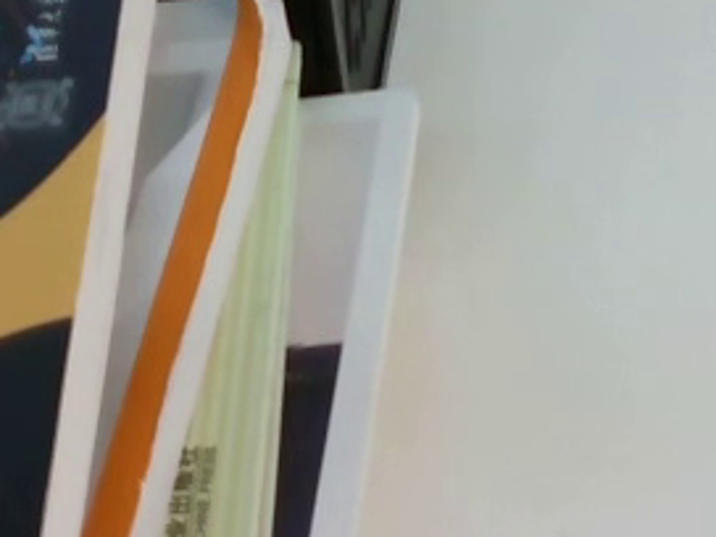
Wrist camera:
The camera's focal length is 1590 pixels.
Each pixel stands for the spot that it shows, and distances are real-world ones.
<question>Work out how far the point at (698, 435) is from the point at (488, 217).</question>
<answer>Looks like 8.4 cm.</answer>
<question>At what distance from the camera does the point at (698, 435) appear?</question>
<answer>36.3 cm, roughly.</answer>
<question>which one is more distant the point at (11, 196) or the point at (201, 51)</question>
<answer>It would be the point at (201, 51).</answer>
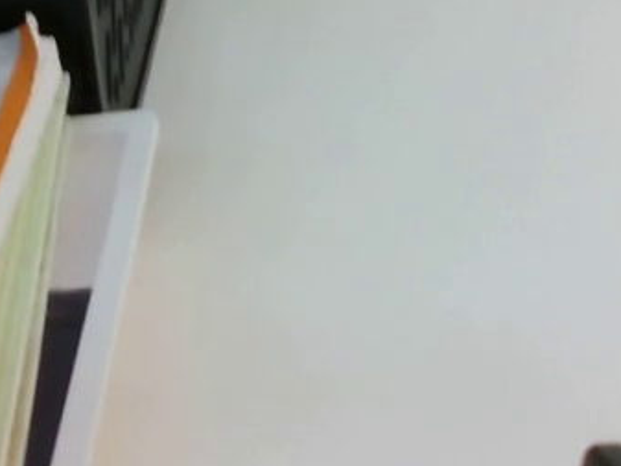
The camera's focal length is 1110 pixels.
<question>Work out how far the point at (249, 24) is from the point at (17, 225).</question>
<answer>Looks like 21.7 cm.</answer>
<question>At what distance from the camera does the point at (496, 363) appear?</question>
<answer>34.1 cm, roughly.</answer>
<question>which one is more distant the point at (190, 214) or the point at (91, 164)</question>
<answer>It would be the point at (190, 214).</answer>
